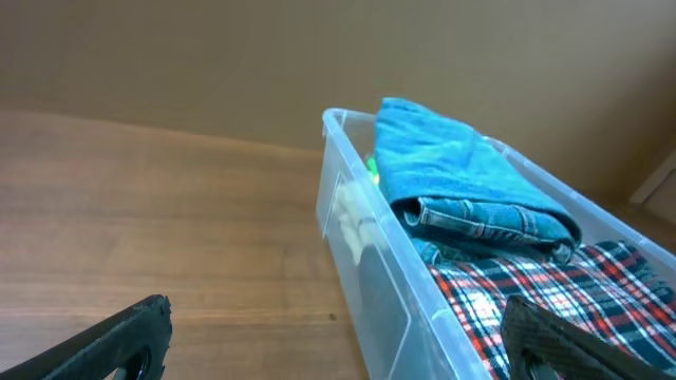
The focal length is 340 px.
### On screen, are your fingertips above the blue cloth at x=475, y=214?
no

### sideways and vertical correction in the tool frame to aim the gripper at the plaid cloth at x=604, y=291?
right: 0.205 m, down: 0.113 m

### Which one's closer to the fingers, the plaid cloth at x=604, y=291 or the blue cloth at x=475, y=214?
the blue cloth

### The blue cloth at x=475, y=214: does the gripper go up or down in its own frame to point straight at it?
down

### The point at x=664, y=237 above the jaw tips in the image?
yes

